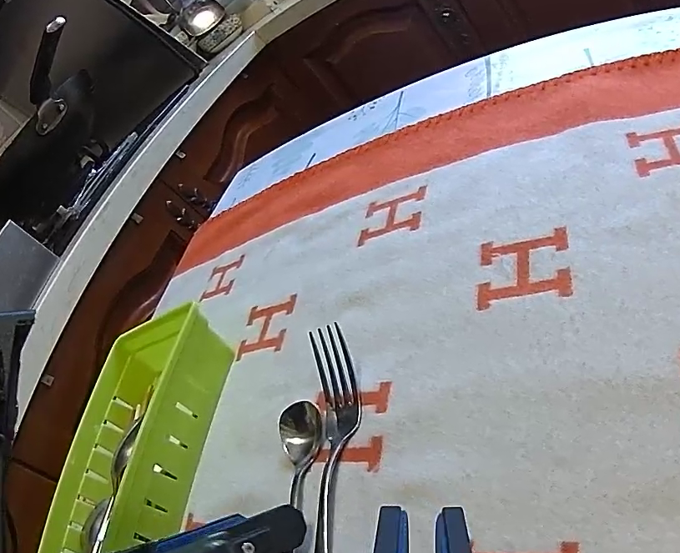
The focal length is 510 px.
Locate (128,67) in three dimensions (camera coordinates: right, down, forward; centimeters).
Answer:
(-43.3, -44.1, 91.8)

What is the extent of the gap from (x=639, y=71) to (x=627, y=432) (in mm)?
262

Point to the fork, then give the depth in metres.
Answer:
(334, 404), 0.249 metres

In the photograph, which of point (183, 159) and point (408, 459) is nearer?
point (408, 459)

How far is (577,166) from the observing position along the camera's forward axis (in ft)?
0.85

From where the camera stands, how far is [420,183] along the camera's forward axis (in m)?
0.34

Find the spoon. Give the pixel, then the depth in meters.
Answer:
(301, 437), 0.245 meters

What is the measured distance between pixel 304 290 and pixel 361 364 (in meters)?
0.10

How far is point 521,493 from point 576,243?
0.402 ft

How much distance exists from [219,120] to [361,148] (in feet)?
1.53

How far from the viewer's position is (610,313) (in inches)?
7.39

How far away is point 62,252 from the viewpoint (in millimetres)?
609

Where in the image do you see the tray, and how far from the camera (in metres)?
(193, 346), 0.317 metres

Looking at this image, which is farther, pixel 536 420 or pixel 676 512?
pixel 536 420

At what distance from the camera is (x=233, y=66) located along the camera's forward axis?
851 millimetres

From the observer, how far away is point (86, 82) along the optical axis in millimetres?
775

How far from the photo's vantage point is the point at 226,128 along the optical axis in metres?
0.83

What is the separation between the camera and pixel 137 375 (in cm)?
39.4

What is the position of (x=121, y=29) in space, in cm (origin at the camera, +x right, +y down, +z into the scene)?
(-42.5, -49.4, 84.1)

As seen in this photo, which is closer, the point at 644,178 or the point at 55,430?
the point at 644,178
